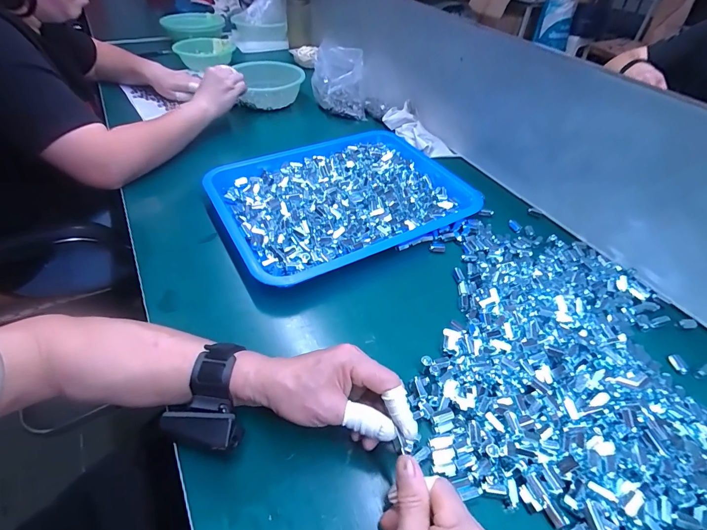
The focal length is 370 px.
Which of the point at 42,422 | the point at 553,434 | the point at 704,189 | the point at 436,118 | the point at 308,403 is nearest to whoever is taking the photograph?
the point at 308,403

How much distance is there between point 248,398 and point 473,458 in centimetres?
21.4

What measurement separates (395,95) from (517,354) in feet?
2.110

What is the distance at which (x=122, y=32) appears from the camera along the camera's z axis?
1174mm

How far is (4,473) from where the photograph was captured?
3.571 ft

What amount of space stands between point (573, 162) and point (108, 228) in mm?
906

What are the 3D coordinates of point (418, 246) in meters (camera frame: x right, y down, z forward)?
(0.098, -0.028, 0.552)

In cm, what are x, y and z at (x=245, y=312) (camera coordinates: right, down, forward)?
(-13.4, 5.9, 45.4)

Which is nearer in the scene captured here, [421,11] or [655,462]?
[655,462]

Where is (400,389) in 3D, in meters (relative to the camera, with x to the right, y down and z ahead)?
(0.039, 0.105, 0.308)

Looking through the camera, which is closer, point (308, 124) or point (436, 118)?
point (436, 118)

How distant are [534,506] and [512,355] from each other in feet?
0.455

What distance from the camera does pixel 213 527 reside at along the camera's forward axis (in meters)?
0.301

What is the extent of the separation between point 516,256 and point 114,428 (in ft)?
3.900

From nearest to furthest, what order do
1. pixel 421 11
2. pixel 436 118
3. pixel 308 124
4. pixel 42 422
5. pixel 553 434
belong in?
pixel 553 434 → pixel 421 11 → pixel 436 118 → pixel 308 124 → pixel 42 422

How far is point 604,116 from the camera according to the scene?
0.523 meters

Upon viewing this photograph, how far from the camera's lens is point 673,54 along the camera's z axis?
0.899 metres

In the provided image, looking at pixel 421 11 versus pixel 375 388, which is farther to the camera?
pixel 421 11

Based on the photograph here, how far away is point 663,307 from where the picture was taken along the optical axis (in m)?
0.479

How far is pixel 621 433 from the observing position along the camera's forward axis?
13.25 inches

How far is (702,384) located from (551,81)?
446 millimetres

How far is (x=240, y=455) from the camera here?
1.111ft

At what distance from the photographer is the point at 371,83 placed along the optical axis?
2.794ft
